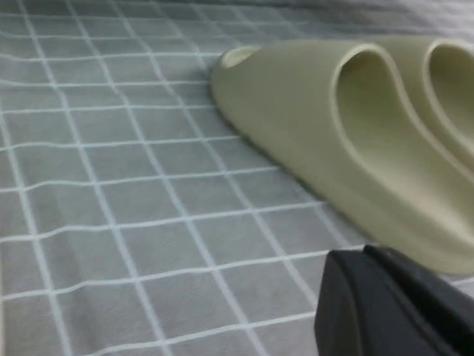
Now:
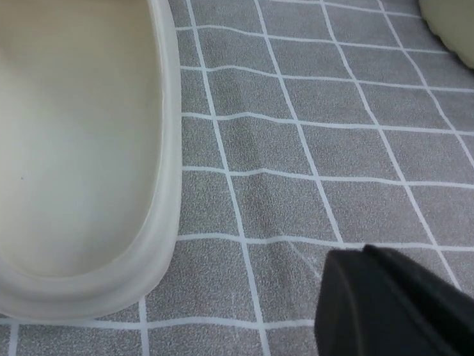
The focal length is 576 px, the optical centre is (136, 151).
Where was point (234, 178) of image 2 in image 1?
[58, 296]
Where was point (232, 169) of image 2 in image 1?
[56, 287]
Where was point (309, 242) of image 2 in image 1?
[132, 347]
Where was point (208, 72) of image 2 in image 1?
[26, 190]
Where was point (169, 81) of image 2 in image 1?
out of view
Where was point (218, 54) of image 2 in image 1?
[34, 171]
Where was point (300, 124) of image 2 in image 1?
[118, 228]
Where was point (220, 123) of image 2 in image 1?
[41, 241]
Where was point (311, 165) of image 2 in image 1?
[130, 268]
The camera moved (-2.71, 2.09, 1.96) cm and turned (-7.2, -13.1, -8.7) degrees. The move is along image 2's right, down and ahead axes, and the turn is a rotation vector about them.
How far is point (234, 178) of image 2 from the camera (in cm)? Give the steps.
Match in image 1: (58, 296)
Lens distortion: small
Without the rotation = (58, 296) rotated by (7.2, 13.1, 8.7) degrees = (175, 217)
Parallax in x = 175 − 234 = -59 px
Pixels from centre = 175 − 136 = 39 px
Depth = (focal length × move right − pixels from centre × move ahead) / parallax = (576 × (-2.71) − 39 × 1.96) / (-59) = (-1560.96 − 76.44) / (-59) = -1637.4 / (-59) = 27.8 cm
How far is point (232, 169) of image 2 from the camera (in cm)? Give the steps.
Match in image 1: (56, 287)
Lens distortion: small
Without the rotation = (56, 287) rotated by (7.2, 13.1, 8.7) degrees = (175, 208)
Parallax in x = 175 − 232 = -57 px
Pixels from centre = 175 − 136 = 39 px
Depth = (focal length × move right − pixels from centre × move ahead) / parallax = (576 × (-2.71) − 39 × 1.96) / (-57) = (-1560.96 − 76.44) / (-57) = -1637.4 / (-57) = 28.7 cm
